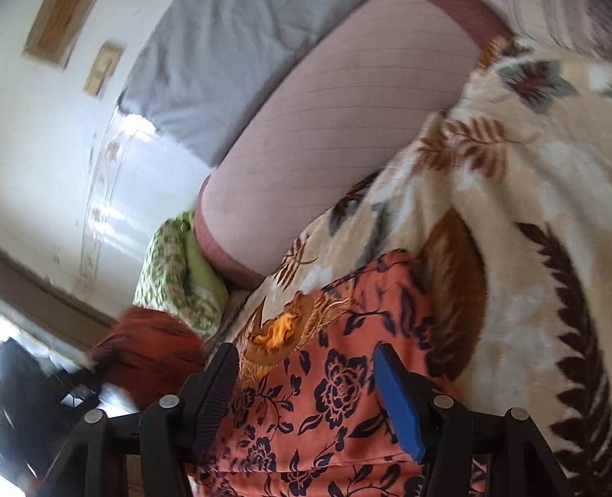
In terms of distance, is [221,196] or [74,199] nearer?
[221,196]

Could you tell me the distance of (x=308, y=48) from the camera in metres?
0.418

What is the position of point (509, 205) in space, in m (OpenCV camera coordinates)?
(0.183, -0.044, 0.197)

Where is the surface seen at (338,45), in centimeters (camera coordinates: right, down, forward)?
(5.7, -35.4, 38.1)

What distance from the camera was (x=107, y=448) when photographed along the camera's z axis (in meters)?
0.045

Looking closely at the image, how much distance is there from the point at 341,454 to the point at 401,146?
1.366 ft

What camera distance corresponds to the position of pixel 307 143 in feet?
1.426

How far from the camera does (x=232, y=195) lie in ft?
1.724

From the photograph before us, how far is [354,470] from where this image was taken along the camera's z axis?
169 millimetres

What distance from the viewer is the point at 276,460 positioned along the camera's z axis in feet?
0.755

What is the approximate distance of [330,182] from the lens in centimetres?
45.1

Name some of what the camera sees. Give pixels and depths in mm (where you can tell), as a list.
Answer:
- orange floral garment (330, 411)
- leaf-patterned blanket (536, 236): 165 mm
- grey pillow (236, 48): 430 mm
- long pink bolster (321, 133): 421 mm
- green-and-white patterned pillow (177, 267): 608 mm
- white wall (16, 146)

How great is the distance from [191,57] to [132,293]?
3.490 feet

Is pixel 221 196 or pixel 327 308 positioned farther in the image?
pixel 221 196

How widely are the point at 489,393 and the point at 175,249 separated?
700mm

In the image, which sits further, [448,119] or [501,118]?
[448,119]

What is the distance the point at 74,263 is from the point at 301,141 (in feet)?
4.045

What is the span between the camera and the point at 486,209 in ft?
0.705
